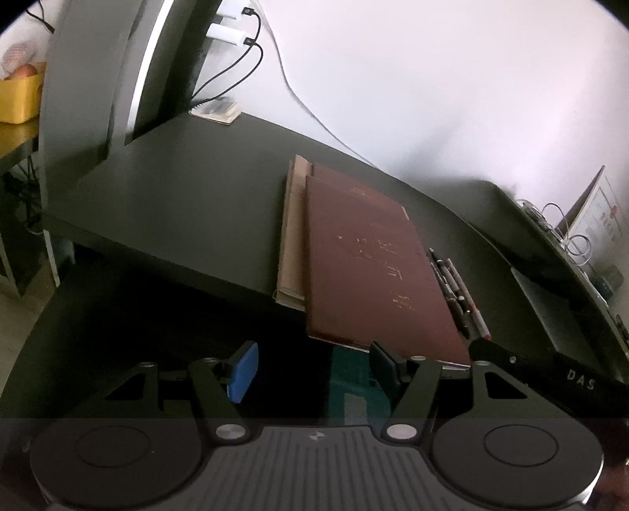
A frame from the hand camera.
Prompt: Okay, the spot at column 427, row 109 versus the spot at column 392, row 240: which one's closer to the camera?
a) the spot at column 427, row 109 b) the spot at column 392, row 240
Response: b

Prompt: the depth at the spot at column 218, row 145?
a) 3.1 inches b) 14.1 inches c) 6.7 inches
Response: b

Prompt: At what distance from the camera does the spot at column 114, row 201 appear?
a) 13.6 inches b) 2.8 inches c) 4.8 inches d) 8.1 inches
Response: d

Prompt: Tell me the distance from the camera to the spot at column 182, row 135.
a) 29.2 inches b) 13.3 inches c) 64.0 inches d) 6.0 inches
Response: b

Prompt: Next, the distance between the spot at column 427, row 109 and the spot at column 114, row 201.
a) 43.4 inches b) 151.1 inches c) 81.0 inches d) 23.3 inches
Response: d

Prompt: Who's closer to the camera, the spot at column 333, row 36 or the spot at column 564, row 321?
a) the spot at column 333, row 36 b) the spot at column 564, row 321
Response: a

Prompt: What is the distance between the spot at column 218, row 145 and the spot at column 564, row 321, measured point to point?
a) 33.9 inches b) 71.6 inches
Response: a

